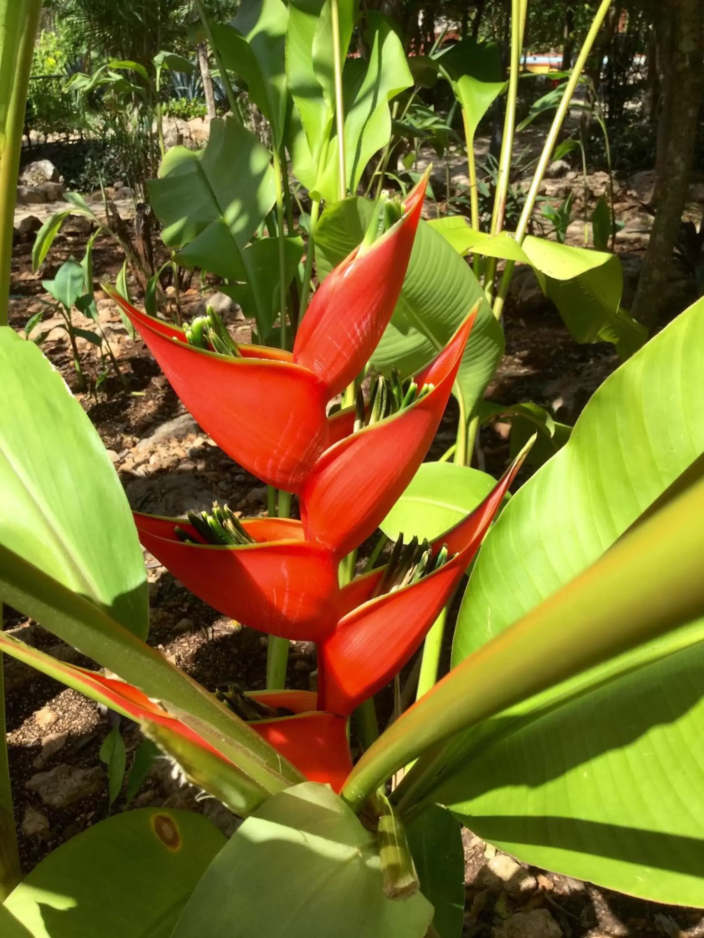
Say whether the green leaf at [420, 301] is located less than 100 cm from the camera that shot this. Yes
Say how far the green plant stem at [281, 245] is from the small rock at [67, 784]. The distance of the green plant stem at [281, 245] from the small rock at [67, 784] is about 50.8 cm.
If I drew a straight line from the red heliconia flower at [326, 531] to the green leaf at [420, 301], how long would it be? Measured in 3D, the distance from the red heliconia flower at [326, 531] to the green leaf at [420, 301] is 28.9 cm.
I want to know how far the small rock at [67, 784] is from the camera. In this image, the depth of the small rock at [67, 784] is roughly 72.9 cm.
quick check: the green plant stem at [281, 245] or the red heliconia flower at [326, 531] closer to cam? Comparing the green plant stem at [281, 245] with the red heliconia flower at [326, 531], the nearer to the camera is the red heliconia flower.
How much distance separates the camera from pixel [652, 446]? Relative to the camera, pixel [652, 446] sits at a depth of 43.8 cm.
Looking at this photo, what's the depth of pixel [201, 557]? The camera sees pixel [201, 557] at a depth of 39.2 cm.
